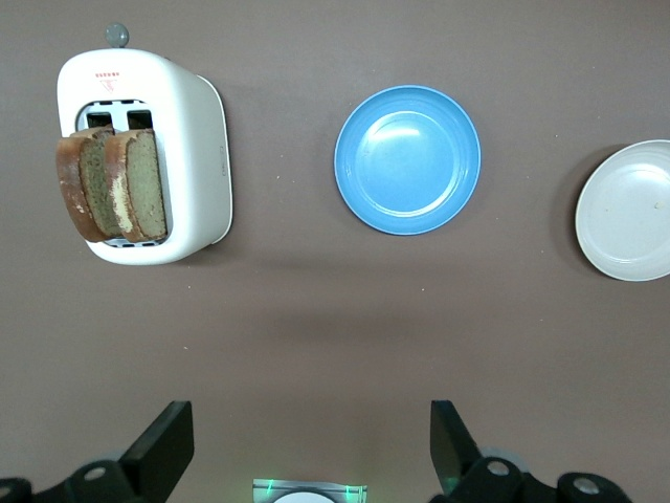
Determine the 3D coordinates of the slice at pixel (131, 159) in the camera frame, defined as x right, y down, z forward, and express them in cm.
-18.5, -8.6, 36.0
